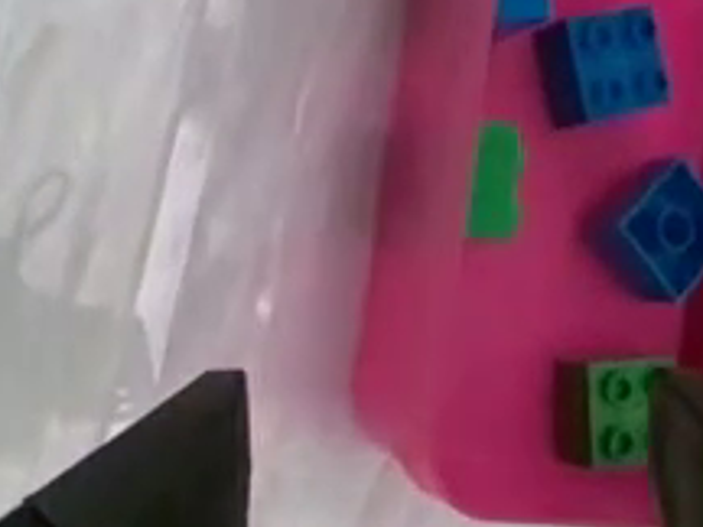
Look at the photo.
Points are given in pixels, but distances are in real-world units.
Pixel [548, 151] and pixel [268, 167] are 9.1 cm apart.
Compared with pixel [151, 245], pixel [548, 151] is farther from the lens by 4.4 cm.
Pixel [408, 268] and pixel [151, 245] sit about 7.1 cm from each other.
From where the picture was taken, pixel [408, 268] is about 27.8 cm away.
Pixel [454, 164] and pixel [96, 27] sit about 10.6 cm from each other.
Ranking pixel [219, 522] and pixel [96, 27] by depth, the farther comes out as pixel [96, 27].
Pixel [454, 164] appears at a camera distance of 25.8 cm.
